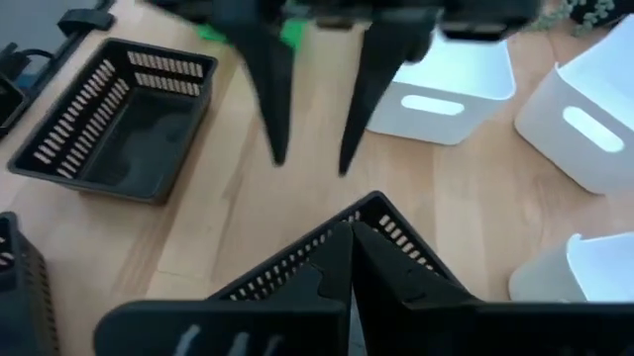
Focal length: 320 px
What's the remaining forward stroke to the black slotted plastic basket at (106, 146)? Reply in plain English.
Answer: Moving straight along its axis, the tool tip reaches the level of the black slotted plastic basket at (106, 146) after 19.6 cm.
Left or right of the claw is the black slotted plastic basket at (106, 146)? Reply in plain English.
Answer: With respect to the fingers, the black slotted plastic basket at (106, 146) is located on the left.
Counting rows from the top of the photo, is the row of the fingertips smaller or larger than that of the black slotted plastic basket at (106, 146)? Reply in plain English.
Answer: The row number is larger for the fingertips.
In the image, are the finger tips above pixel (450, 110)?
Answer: No.
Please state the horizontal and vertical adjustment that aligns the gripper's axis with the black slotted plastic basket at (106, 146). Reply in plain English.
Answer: To line the gripper up with the black slotted plastic basket at (106, 146) in its own frame, it should move 21.1 cm to the left and 2.1 cm down.
